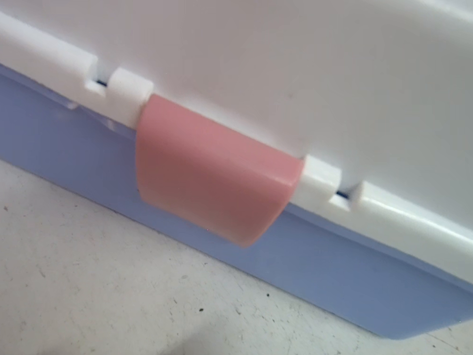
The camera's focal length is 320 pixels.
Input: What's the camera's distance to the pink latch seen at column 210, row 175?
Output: Approx. 87 mm
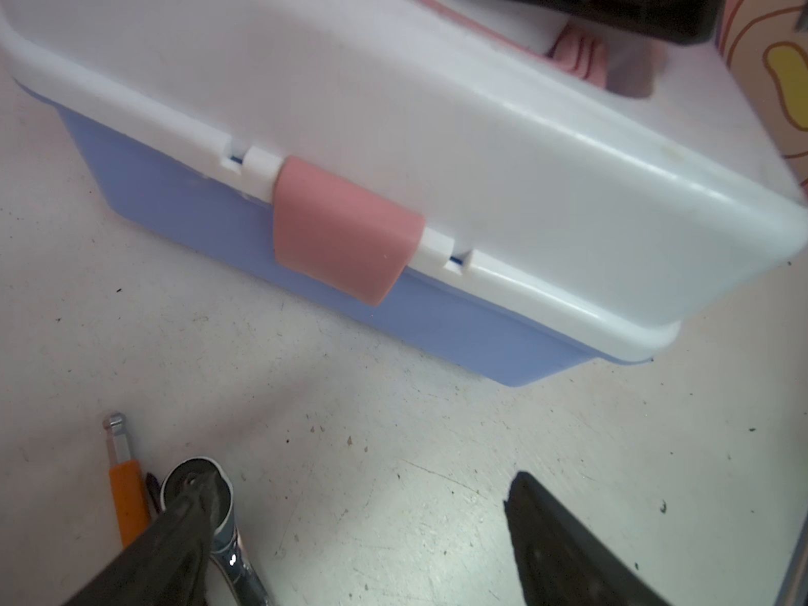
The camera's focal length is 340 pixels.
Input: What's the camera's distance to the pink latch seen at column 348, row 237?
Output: Approx. 105 mm
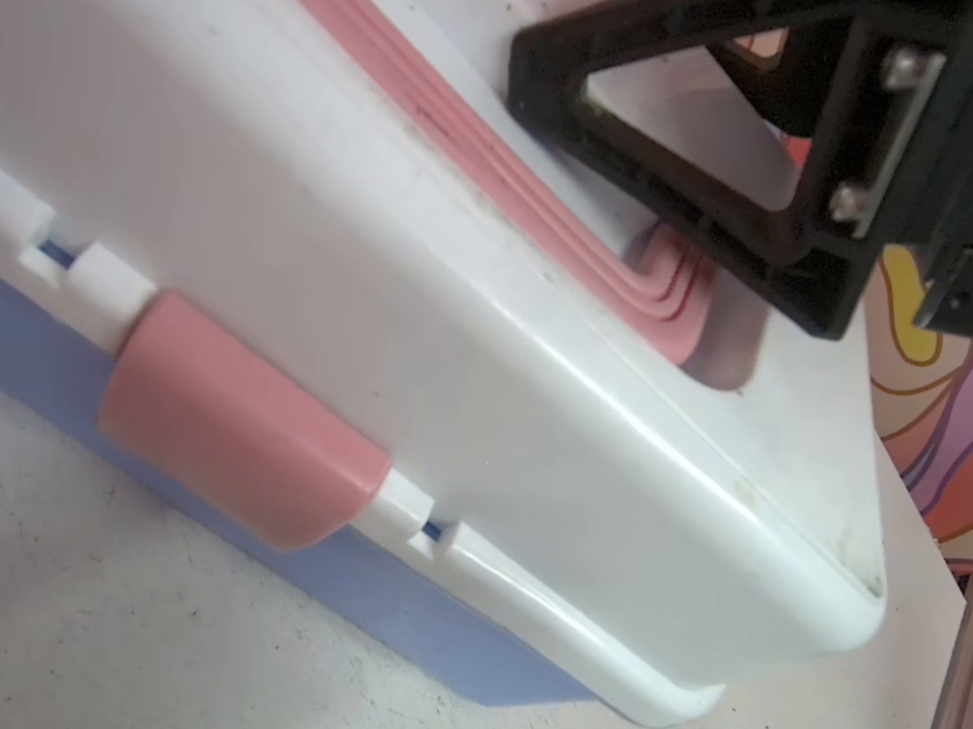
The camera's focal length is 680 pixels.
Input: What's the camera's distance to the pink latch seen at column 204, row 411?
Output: Approx. 117 mm
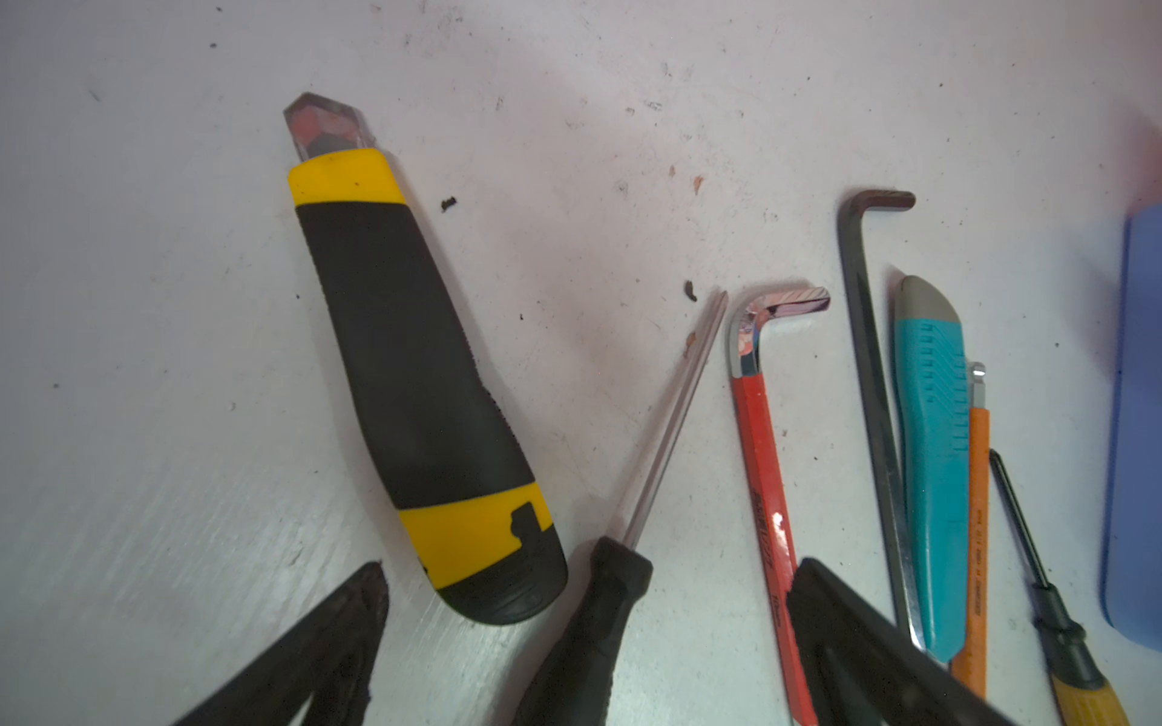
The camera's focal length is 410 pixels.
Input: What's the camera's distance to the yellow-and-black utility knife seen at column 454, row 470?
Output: Approx. 116 mm
